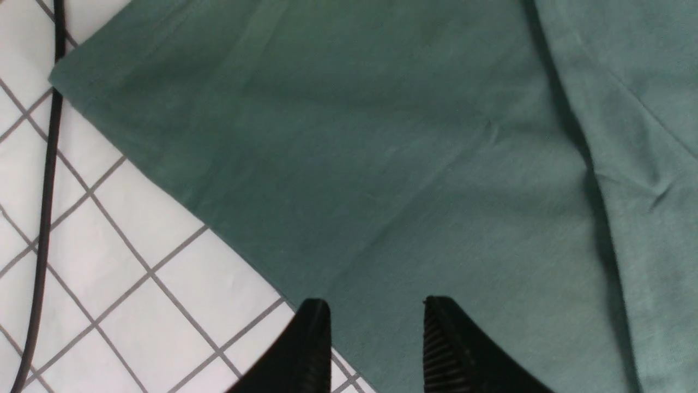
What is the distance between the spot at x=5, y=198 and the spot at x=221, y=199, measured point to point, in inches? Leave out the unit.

4.3

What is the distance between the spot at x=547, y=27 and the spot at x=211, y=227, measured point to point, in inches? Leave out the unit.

6.8

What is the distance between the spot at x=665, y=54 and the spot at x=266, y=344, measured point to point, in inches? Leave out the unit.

8.6

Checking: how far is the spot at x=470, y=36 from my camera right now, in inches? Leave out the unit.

8.6

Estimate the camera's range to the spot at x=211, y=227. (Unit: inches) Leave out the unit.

9.1

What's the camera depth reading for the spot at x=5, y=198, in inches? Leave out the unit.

9.5

